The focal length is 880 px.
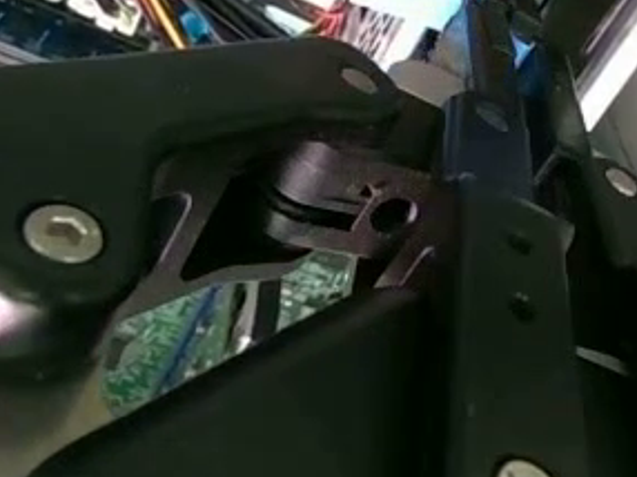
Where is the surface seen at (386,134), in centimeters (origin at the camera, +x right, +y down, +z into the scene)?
(0.9, -1.3, 11.0)

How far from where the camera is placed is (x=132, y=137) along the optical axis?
3.35 inches

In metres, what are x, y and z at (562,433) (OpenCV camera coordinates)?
(0.020, 0.016, 0.071)

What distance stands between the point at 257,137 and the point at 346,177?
0.62 inches

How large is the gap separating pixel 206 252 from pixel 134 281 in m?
0.036

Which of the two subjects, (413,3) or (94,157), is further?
(413,3)

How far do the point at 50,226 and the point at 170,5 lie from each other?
19.8 cm

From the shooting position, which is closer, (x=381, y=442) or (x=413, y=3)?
(x=381, y=442)

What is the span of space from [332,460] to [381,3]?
0.359 feet

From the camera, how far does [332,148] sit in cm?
10.5

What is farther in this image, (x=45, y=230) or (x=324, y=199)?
(x=324, y=199)

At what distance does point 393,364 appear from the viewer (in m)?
0.082

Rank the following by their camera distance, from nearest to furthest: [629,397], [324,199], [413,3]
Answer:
[629,397] → [324,199] → [413,3]

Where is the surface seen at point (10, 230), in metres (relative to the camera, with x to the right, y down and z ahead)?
(-0.023, -0.001, 0.072)

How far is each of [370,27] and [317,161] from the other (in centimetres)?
11.7

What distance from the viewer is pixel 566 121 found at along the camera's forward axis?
12.8cm

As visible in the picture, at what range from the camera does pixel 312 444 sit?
0.072 m

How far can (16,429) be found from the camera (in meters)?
0.072

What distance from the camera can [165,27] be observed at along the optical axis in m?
0.261

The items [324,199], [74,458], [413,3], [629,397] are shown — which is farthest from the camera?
[413,3]

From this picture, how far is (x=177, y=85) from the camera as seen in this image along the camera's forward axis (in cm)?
9.4

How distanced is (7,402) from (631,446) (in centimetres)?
5.5

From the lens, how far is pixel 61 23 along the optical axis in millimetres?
307
